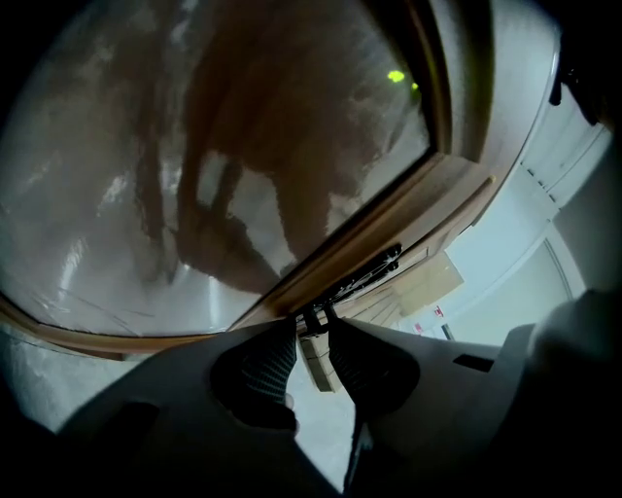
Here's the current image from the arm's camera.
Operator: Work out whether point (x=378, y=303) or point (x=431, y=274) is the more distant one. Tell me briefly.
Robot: Point (x=431, y=274), it's more distant.
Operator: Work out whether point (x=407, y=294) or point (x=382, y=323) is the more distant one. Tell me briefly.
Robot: Point (x=407, y=294), it's more distant.
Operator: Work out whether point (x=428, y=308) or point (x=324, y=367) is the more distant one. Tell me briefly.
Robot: Point (x=428, y=308), it's more distant.
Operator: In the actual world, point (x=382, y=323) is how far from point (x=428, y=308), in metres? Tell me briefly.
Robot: My estimate is 0.99 metres.
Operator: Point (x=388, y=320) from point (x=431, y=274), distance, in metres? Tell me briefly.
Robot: That's roughly 1.16 metres.
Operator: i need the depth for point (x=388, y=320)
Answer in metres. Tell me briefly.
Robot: Approximately 1.24 metres.
